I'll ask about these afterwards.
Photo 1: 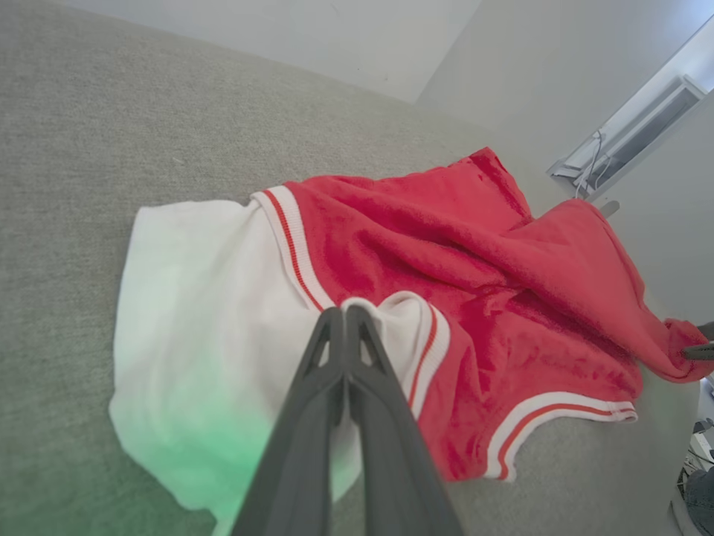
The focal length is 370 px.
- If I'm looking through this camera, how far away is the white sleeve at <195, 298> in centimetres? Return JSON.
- {"estimate_cm": 12.9}
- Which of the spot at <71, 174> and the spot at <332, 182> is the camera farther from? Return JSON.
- {"estimate": "spot at <332, 182>"}
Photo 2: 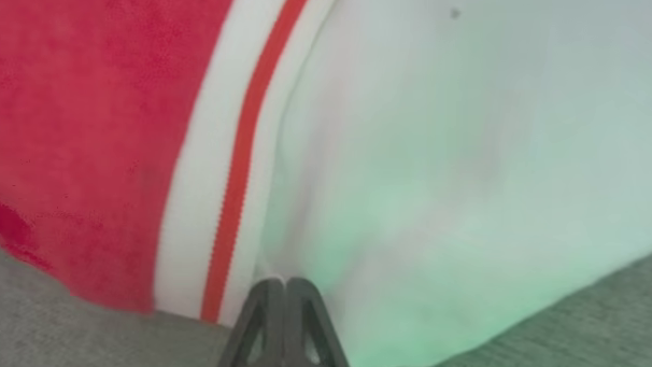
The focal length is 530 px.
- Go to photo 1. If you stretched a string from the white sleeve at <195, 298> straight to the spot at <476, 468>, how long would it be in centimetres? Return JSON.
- {"estimate_cm": 13.4}
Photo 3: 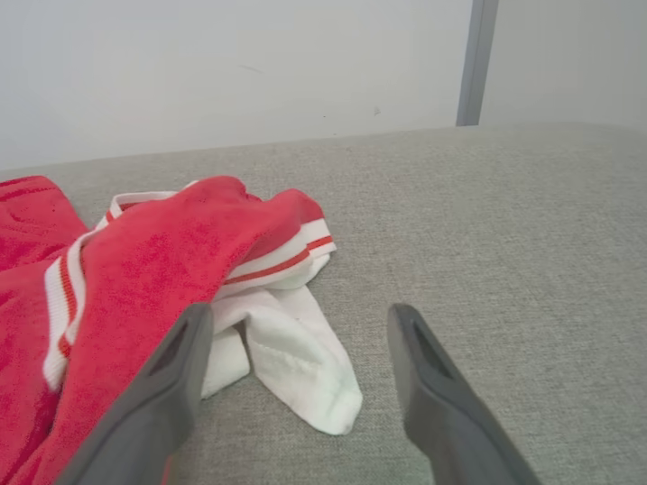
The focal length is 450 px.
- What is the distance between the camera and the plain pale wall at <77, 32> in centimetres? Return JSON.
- {"estimate_cm": 45.4}
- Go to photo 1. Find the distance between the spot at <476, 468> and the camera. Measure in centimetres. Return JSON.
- {"estimate_cm": 15.6}
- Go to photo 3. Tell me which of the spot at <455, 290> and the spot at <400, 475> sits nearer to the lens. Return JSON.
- {"estimate": "spot at <400, 475>"}
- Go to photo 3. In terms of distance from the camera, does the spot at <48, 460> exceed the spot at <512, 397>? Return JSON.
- {"estimate": false}
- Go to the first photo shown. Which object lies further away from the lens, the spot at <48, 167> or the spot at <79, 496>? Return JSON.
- {"estimate": "spot at <48, 167>"}
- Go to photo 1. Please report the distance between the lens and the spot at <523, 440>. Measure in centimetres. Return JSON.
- {"estimate_cm": 18.1}
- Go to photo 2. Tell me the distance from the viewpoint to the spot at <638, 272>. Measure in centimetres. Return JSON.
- {"estimate_cm": 11.5}
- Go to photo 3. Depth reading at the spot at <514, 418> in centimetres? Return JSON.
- {"estimate_cm": 16.0}
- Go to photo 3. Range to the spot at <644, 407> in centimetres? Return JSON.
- {"estimate_cm": 16.3}
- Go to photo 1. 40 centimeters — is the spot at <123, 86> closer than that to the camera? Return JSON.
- {"estimate": true}
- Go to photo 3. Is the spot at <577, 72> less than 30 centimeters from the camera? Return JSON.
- {"estimate": false}
